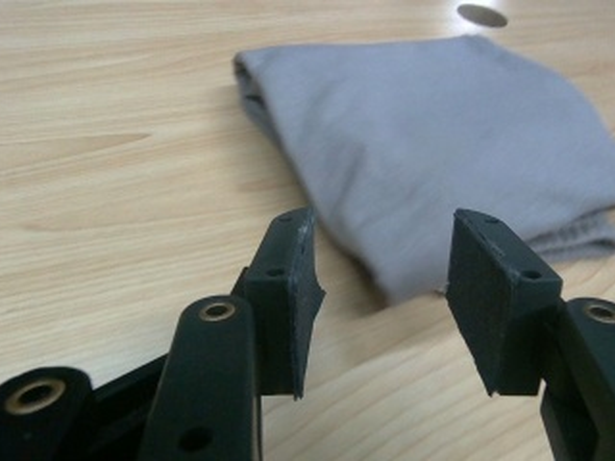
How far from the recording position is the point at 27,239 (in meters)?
0.186

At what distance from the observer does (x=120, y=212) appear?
0.198 meters

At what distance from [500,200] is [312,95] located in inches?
4.04

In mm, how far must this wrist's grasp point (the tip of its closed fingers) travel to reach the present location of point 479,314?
33

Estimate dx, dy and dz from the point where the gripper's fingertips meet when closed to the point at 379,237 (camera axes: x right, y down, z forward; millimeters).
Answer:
(7, -5, 43)

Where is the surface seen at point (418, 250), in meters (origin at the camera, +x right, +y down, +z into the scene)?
(0.041, 0.007, 0.150)

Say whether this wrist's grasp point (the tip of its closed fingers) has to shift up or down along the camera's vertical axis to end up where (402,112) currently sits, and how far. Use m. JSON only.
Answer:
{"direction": "up", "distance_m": 0.067}

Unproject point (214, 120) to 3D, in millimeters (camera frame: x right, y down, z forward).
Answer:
(-53, -64, 248)

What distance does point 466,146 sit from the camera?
0.623 feet

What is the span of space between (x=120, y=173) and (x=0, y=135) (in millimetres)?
68

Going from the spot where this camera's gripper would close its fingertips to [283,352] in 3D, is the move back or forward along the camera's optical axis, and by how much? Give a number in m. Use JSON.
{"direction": "back", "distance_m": 0.034}

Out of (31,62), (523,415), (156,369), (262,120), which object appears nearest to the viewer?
(156,369)

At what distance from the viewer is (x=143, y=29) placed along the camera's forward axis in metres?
0.309

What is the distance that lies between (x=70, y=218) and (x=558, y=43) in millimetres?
416

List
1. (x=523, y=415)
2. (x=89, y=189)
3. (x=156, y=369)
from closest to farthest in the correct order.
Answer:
(x=156, y=369) → (x=523, y=415) → (x=89, y=189)

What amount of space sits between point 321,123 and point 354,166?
0.112 feet

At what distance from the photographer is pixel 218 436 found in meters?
0.050

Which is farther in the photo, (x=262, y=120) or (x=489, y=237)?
(x=262, y=120)

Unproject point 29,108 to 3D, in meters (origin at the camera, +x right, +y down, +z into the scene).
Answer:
(-0.151, -0.067, 0.242)

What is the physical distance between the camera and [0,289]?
170mm

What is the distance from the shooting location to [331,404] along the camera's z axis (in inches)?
5.87

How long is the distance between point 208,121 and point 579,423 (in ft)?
0.751

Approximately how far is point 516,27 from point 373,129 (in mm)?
291

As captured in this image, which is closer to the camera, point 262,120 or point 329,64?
point 329,64

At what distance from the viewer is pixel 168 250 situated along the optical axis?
0.613 ft

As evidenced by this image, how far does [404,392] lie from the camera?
0.153 meters
